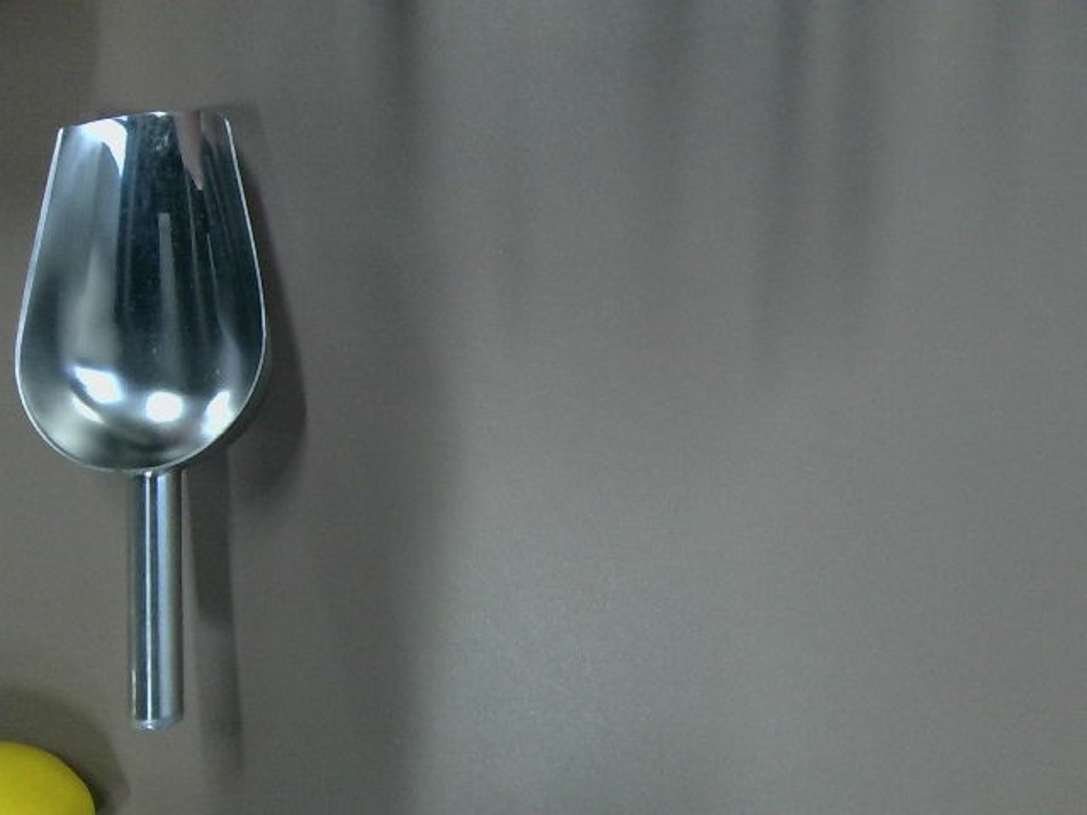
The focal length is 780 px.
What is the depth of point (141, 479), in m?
0.295
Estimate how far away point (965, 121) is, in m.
0.307
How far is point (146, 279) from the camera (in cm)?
30.7
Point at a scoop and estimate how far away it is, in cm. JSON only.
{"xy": [141, 348], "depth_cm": 30.8}
